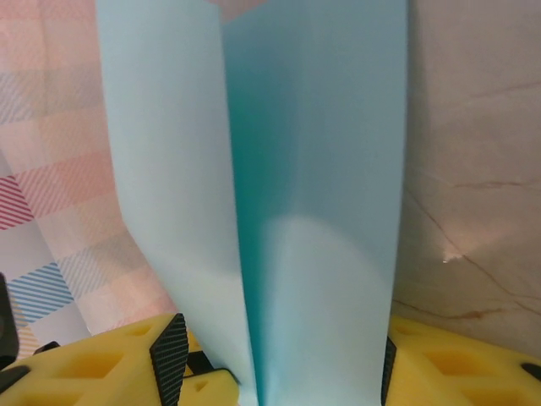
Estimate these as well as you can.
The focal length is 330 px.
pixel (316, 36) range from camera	7.6 centimeters.
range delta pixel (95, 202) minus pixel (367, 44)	19.3 centimeters.
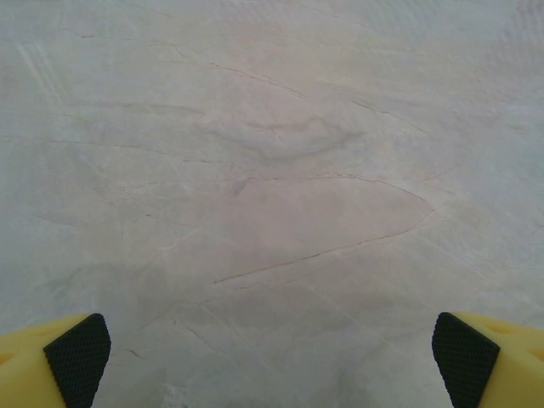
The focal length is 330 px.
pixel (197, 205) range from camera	16.6 centimeters.
